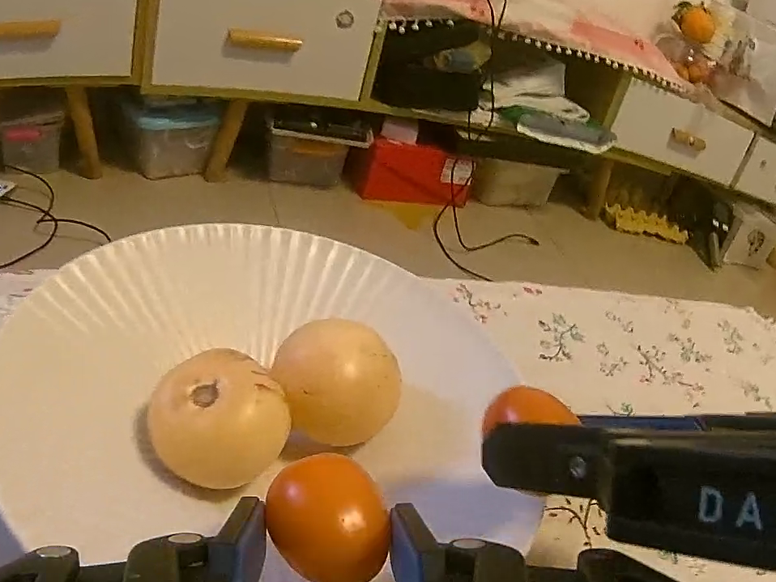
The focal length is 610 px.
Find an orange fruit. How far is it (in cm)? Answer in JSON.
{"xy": [329, 519], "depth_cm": 13.9}
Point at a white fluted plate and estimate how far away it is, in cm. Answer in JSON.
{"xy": [86, 341], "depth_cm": 22.8}
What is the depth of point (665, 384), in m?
0.333
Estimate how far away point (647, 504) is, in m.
0.090
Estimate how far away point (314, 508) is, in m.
0.140
